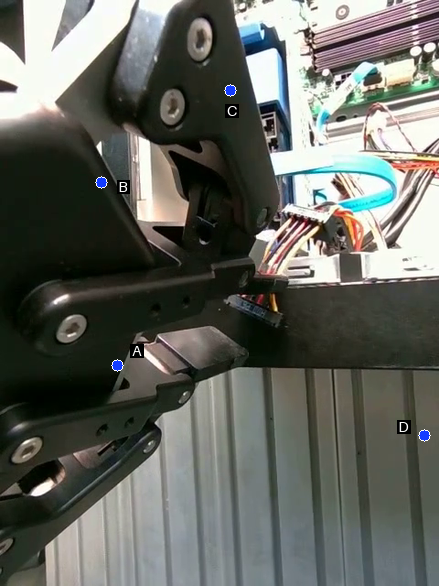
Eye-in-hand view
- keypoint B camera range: 6.4 centimetres
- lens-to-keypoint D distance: 29.3 centimetres
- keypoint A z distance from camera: 9.0 centimetres
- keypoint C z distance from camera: 7.7 centimetres
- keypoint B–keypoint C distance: 3.6 centimetres
